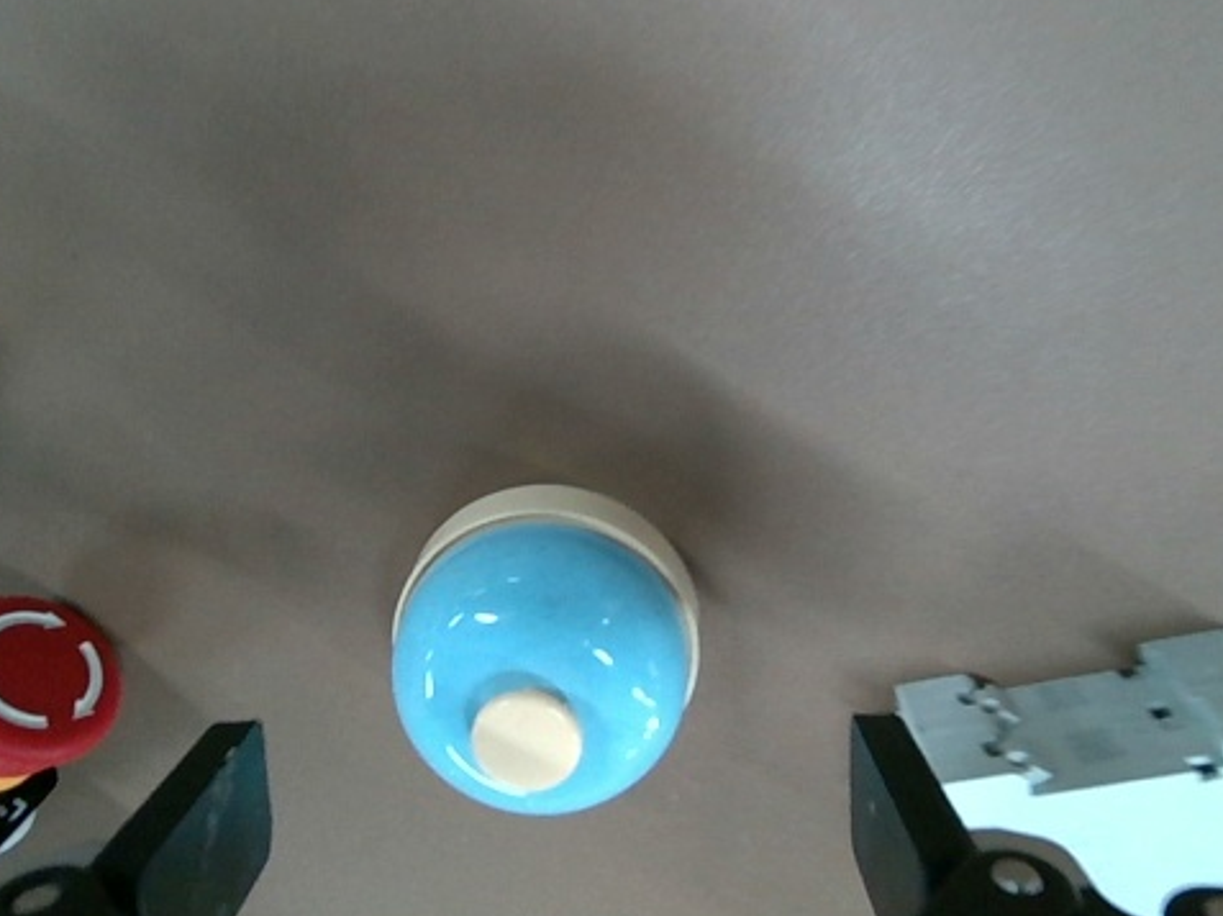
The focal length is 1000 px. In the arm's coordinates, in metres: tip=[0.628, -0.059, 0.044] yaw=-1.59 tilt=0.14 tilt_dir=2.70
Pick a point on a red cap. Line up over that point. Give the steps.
Red cap: pixel (21, 678)
Going straight down, the gripper lands at: (564, 706)
Error right in the picture ~ -0.111 m
Error up in the picture ~ -0.008 m, after correcting for the viewing angle (in raw pixels, the point is above the landing spot)
Picture right, in the arm's axes = (cos(yaw), sin(yaw)) = (cos(-1.59), sin(-1.59)) = (-0.019, -1.000)
Picture up, in the arm's axes = (-sin(yaw), cos(yaw)) = (1.000, -0.019)
Move = error right * picture right + error up * picture up = -0.111 * (-0.019, -1.000) + (-0.008) * (1.000, -0.019) = (-0.006, 0.111) m
Goal = tip + move = (0.628, -0.059) + (-0.006, 0.111) = (0.622, 0.052) m
Length of the move = sqrt((-0.006)**2 + 0.111**2) = 0.111 m
Lined up already (within 0.02 m)? 0.111 >= 0.02, so no
